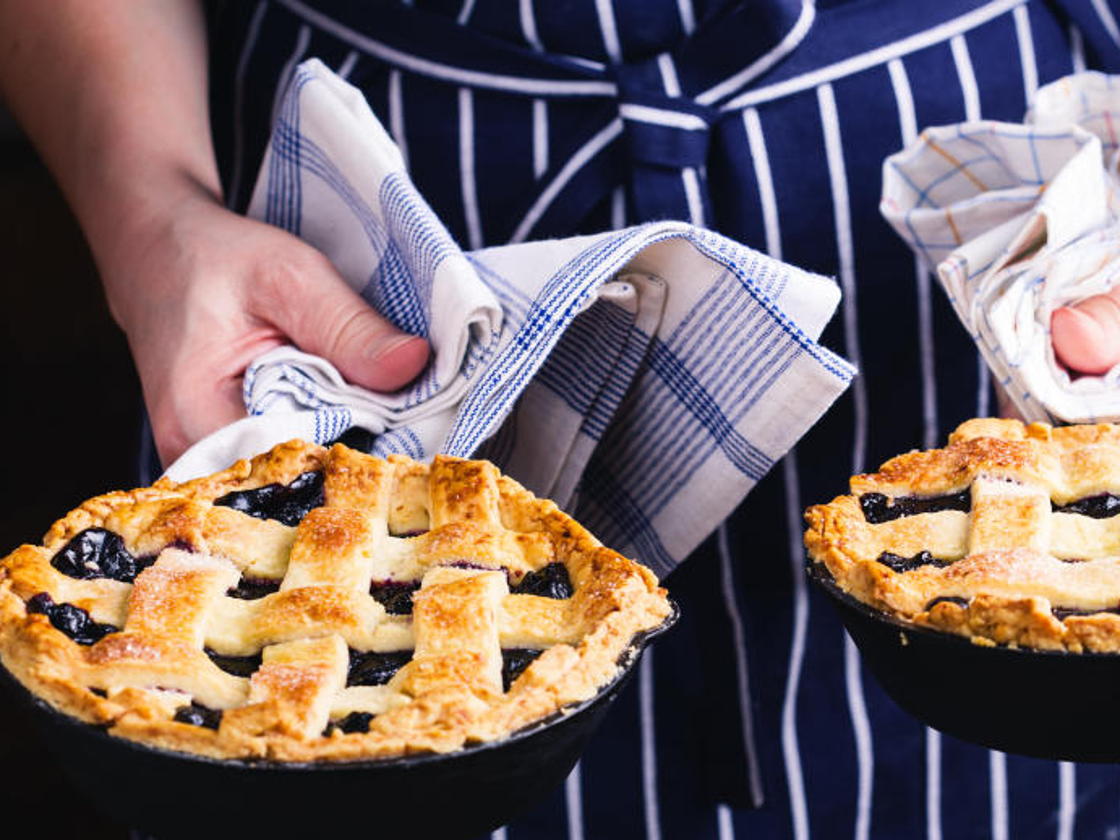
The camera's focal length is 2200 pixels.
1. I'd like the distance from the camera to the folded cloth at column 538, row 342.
72.3 centimetres
